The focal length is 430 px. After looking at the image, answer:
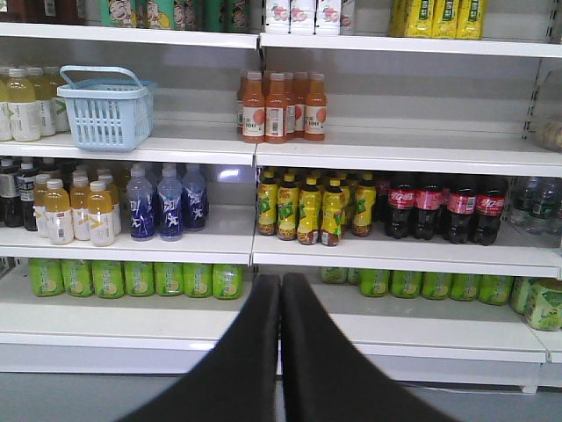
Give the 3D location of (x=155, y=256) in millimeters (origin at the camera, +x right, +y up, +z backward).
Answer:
(-314, -147, -1110)

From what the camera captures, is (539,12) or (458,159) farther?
(539,12)

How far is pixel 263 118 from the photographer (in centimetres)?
108.2

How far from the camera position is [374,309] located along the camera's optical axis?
4.192 feet

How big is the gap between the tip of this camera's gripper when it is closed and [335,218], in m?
1.02

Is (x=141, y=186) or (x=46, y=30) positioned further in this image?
(x=141, y=186)

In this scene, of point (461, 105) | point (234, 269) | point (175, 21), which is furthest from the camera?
point (461, 105)

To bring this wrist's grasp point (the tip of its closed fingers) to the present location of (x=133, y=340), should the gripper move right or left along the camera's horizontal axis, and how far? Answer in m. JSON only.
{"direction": "left", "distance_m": 0.383}

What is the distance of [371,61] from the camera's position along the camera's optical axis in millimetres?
1415

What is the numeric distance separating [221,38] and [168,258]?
56.1 cm

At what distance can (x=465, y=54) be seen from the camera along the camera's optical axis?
138.6 cm

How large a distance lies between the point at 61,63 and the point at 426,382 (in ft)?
4.87

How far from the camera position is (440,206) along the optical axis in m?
1.38

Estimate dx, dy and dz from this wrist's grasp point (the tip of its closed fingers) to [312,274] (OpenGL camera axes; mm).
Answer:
(109, -221, -1309)

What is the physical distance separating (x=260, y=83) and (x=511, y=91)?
87.3 cm

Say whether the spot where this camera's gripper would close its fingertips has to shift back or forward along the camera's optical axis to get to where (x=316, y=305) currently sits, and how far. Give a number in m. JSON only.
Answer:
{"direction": "back", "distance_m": 0.021}

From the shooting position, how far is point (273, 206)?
3.849ft

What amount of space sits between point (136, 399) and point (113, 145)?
68.0 centimetres

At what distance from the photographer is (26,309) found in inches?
54.41

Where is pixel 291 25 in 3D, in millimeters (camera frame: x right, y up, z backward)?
(27, 384, -962)

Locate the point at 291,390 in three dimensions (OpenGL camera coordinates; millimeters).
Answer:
(3, -40, -91)

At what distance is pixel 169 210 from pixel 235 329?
3.547 feet

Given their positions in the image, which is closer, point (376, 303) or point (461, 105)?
point (376, 303)

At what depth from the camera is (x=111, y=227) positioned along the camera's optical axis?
1.26m

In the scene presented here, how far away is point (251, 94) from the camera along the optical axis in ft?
4.01

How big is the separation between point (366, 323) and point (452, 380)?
374 millimetres

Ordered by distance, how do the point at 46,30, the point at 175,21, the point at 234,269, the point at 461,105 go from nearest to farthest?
1. the point at 46,30
2. the point at 175,21
3. the point at 234,269
4. the point at 461,105
